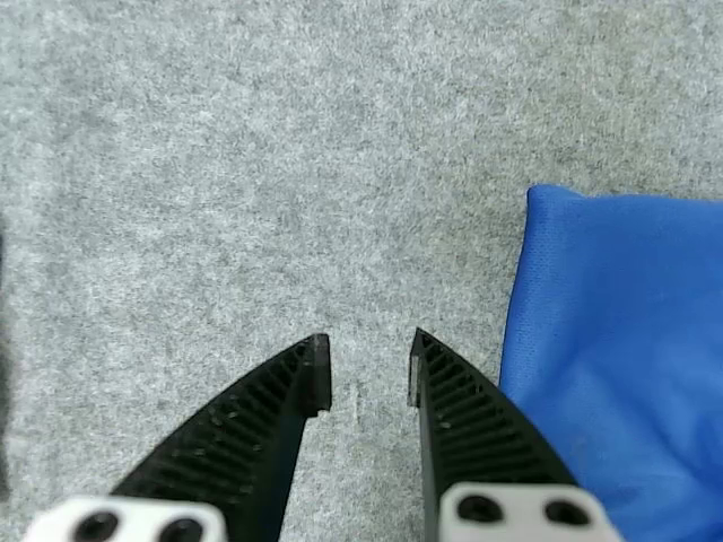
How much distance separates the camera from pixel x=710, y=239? 0.199 metres
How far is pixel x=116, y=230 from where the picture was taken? 0.196 metres
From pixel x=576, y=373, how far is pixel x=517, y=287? 0.040 metres
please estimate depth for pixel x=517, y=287 0.202 metres
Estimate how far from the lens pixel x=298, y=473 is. 0.203 metres
